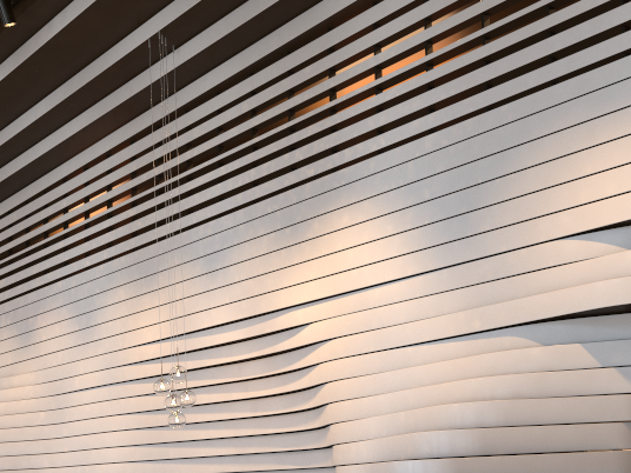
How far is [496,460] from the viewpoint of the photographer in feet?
20.2

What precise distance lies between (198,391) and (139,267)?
1624mm

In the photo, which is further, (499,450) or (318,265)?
(318,265)

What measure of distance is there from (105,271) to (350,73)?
445cm

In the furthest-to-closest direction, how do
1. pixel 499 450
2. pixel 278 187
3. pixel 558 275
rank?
pixel 278 187
pixel 558 275
pixel 499 450

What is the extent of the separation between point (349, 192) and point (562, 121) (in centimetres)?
221

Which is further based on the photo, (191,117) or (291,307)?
(191,117)

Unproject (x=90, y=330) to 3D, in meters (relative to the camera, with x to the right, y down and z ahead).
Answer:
(-2.65, 1.10, 12.30)

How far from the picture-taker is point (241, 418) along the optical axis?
10.5 metres

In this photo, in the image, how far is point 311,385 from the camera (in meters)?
9.16

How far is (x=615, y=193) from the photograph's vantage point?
670 centimetres

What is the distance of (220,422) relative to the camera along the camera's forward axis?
10604mm

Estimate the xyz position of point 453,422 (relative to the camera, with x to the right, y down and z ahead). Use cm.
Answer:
(90, 121, 665)

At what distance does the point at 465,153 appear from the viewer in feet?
25.6

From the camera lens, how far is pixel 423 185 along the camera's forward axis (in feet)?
26.6

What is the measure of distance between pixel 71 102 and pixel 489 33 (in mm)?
5681

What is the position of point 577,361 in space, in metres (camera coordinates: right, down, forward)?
(1.72, 0.81, 6.74)

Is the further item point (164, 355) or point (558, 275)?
point (164, 355)

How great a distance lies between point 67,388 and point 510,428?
7575mm

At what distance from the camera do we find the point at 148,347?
36.8 feet

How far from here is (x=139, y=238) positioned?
11.6 meters

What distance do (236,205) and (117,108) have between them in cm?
230

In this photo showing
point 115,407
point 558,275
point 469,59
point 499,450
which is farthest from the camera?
point 115,407
